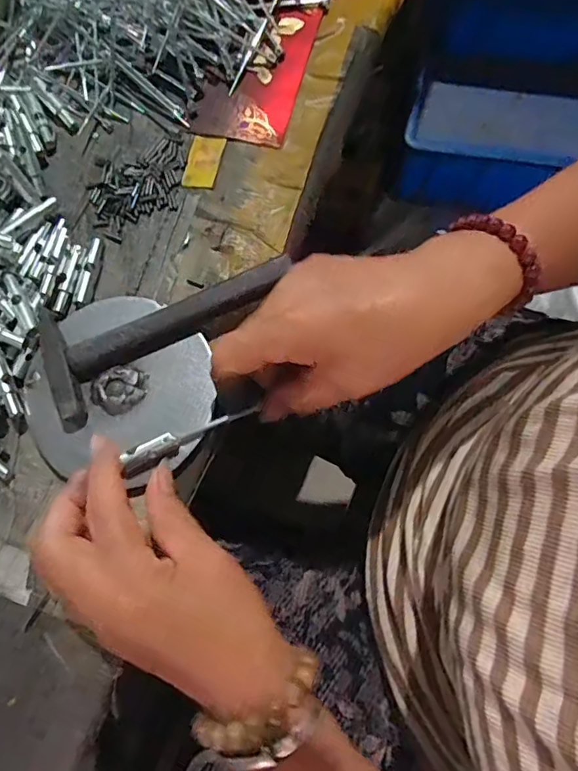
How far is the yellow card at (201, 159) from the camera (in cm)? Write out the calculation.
Edges: (210, 137), (196, 189)
Physical size ≈ 4.0 cm
Size in the image = √((210 − 196)² + (189 − 137)²) = 54 px
Focal length ≈ 510 px
Distance from the camera = focal length × physical size ÷ size in the image = 510 × 4.0 ÷ 54 = 37.8 cm
